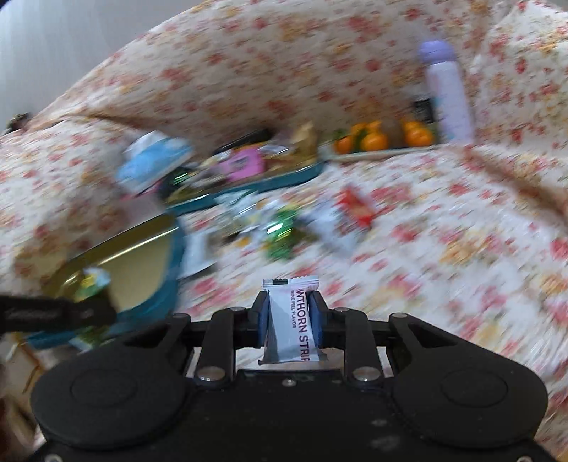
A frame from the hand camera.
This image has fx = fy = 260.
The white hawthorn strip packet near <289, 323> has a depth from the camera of 0.120 m.
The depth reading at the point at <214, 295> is 0.259 m.
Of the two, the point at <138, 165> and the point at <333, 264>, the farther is the point at <138, 165>.
